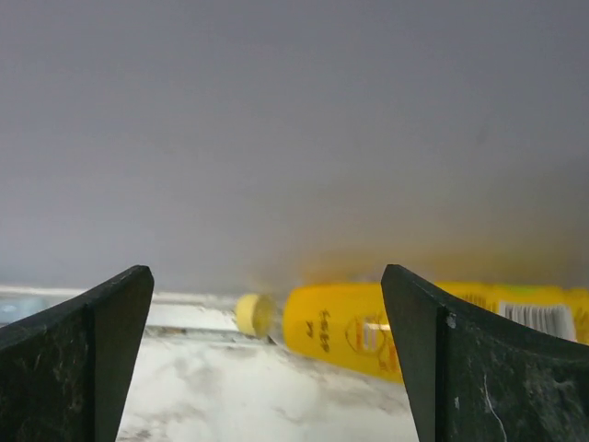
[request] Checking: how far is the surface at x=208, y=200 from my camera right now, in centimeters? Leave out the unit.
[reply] 21.3
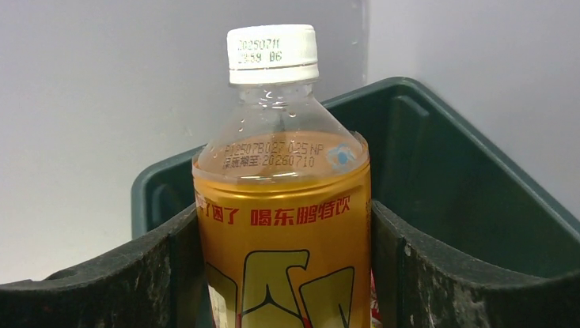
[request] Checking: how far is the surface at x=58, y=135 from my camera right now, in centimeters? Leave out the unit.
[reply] 34.6
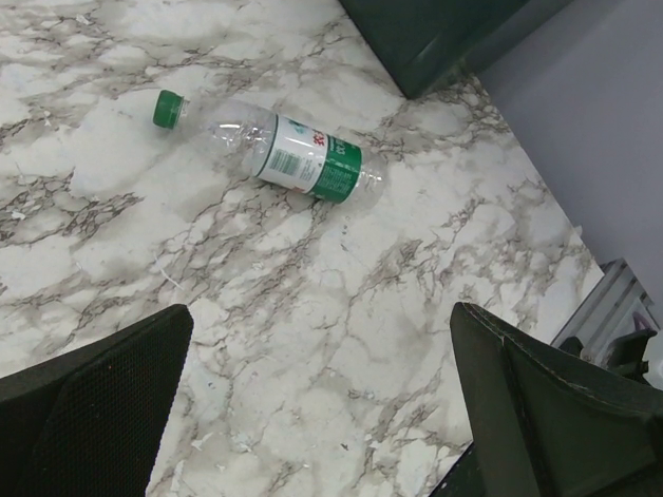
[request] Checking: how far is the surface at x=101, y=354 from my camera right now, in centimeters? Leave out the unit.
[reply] 9.8
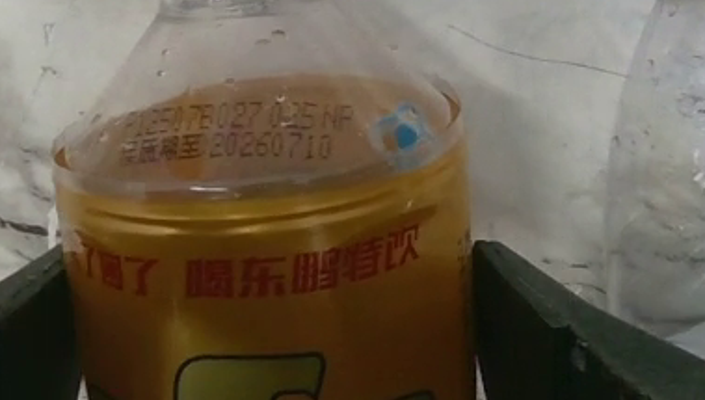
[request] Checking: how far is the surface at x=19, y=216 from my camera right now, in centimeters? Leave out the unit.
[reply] 17.7
